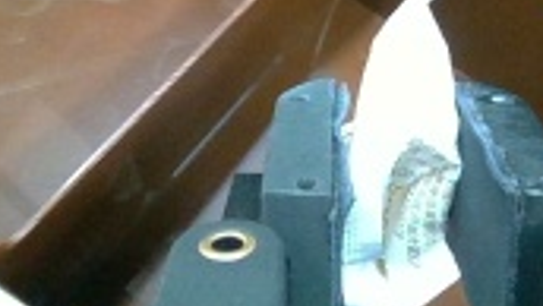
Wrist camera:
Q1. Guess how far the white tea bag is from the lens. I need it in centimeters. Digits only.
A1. 9.1

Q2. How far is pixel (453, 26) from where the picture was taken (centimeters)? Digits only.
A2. 18.2

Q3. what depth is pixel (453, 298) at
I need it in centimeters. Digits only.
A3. 17.2

